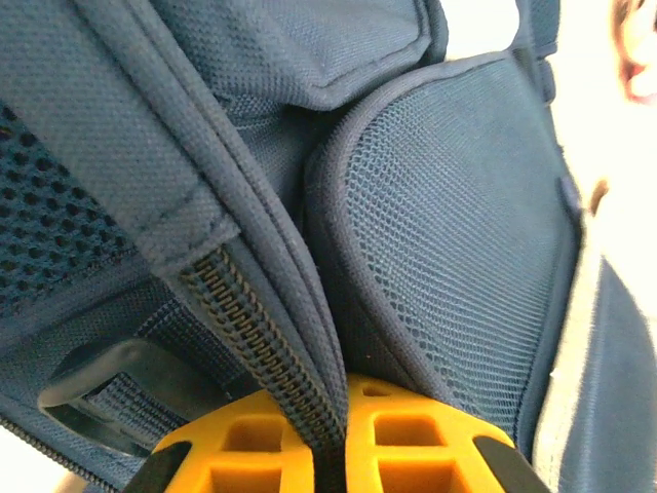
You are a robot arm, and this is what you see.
If you stretched a string from point (333,453) straight to point (291,306), how long would it be?
2.6 cm
What's the distance from my viewpoint to point (152,312)?
A. 13.1 cm B. 7.9 cm C. 4.7 cm
B
Find the distance between point (273,380) and point (94,101).
A. 9.6 cm B. 4.4 cm
B
